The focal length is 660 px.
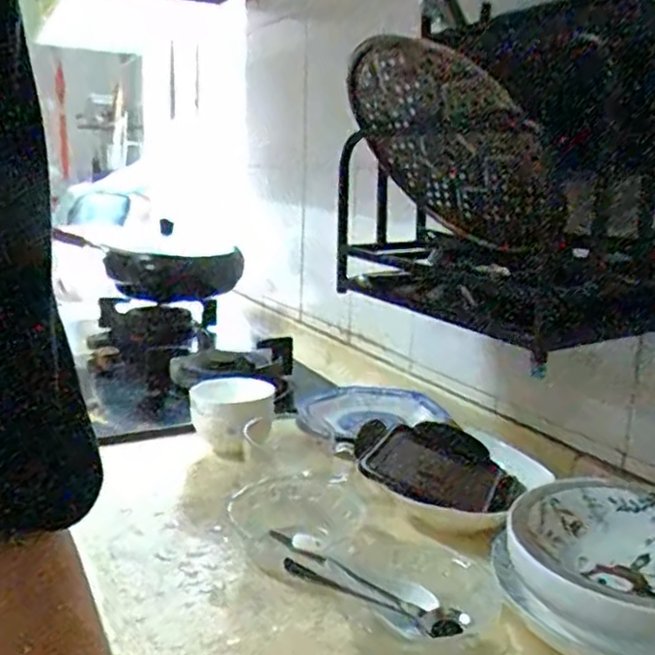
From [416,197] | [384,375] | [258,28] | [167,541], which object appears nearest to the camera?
[167,541]

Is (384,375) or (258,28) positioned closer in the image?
(384,375)

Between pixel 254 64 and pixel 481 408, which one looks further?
pixel 254 64

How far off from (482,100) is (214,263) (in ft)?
2.906

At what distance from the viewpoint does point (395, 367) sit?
107.6cm

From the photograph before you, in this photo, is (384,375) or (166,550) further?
(384,375)

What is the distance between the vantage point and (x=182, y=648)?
1.696ft

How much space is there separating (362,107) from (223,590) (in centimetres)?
49.5

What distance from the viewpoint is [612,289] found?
0.706 m

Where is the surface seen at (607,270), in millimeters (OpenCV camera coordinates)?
(281, -57, 666)

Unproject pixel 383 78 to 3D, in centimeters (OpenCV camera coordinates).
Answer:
(5.3, -23.9, 63.5)

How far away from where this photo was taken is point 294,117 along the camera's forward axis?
1.320 meters

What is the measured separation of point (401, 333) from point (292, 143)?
511 millimetres

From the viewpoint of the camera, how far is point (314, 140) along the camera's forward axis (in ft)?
4.102

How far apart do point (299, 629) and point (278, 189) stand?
1035 mm

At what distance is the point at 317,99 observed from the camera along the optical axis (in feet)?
4.002

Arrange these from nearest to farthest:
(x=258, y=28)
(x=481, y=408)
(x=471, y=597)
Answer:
1. (x=471, y=597)
2. (x=481, y=408)
3. (x=258, y=28)

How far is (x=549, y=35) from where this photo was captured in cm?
57.6

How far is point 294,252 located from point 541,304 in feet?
2.485

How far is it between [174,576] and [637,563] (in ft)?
1.372

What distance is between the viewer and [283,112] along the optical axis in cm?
135.9

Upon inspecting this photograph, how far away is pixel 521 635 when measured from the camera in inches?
20.56

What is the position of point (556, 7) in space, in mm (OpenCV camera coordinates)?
(198, -276, 571)
